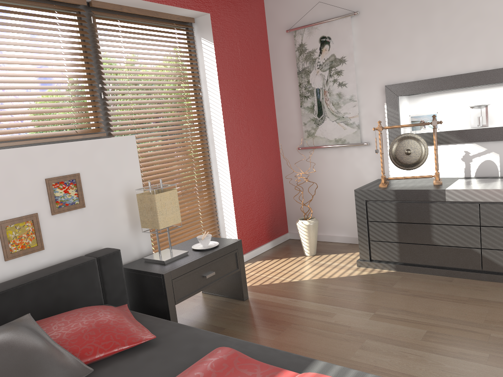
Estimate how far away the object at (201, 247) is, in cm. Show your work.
Edges: (191, 248), (219, 243)
Real span: about 18.3 cm
Span in the image = sqrt((219 - 191)^2 + (248 - 243)^2) = 28 px
Focal length: about 440 px
Distance from the camera = focal length * real span / span in the image = 440 * 18.3 / 28 = 287.6 cm
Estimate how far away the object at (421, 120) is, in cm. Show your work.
Edges: (410, 119), (432, 119)
Real span: about 18.0 cm
Span in the image = 432 - 410 = 22 px
Distance from the camera = focal length * real span / span in the image = 440 * 18.0 / 22 = 360.0 cm
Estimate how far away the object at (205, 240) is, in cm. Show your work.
Edges: (196, 237), (211, 237)
Real span: about 9.9 cm
Span in the image = 211 - 196 = 15 px
Distance from the camera = focal length * real span / span in the image = 440 * 9.9 / 15 = 290.4 cm
